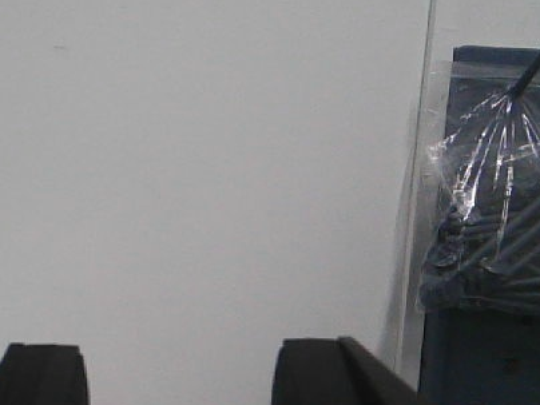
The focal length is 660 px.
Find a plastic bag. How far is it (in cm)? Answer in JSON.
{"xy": [516, 158], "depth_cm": 68.9}
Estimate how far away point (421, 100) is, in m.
0.738
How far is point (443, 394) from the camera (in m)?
0.752
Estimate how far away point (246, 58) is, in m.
0.728
